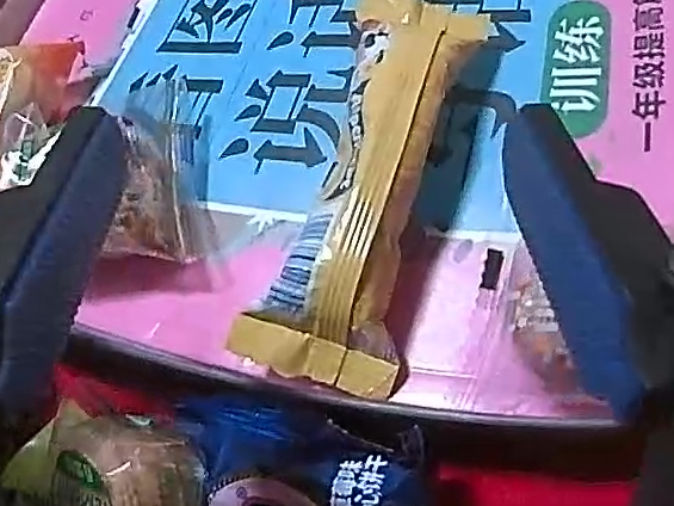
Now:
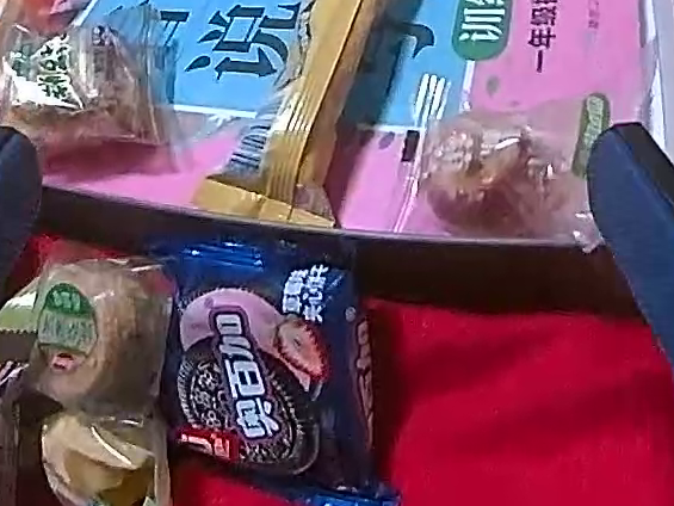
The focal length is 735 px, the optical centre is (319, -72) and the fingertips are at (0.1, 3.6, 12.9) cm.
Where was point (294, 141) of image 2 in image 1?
[346, 271]
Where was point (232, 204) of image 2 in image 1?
[272, 349]
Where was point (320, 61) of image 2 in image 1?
[378, 160]
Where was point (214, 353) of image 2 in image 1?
out of view
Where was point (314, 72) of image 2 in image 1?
[371, 173]
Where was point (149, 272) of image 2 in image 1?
[175, 441]
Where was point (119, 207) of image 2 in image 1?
[138, 355]
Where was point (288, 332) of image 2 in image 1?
out of view
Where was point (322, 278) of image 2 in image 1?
[379, 475]
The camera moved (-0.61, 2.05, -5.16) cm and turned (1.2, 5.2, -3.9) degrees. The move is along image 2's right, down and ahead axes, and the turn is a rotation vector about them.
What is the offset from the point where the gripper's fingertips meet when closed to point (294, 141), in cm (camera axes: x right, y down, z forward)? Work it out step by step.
In image 1: (346, 271)
Lens distortion: too large to triangulate
Estimated depth ≈ 20.0 cm
Right of the camera ≈ -0.7 cm
Down from the camera ≈ 6.0 cm
From the fingertips = (right, down, depth) - fingertips = (-0.7, 6.0, 20.0) - (0.1, 3.6, 12.9) = (-0.8, 2.4, 7.1) cm
Would closing now pinch that exact spot? no
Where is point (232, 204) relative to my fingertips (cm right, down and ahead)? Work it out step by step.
In image 1: (272, 349)
Lens distortion: too large to triangulate
Estimated depth ≈ 19.8 cm
Right of the camera ≈ -2.5 cm
Down from the camera ≈ 7.9 cm
From the fingertips = (right, down, depth) - fingertips = (-2.5, 7.9, 19.8) - (0.1, 3.6, 12.9) = (-2.6, 4.3, 6.9) cm
Would closing now pinch that exact spot? no
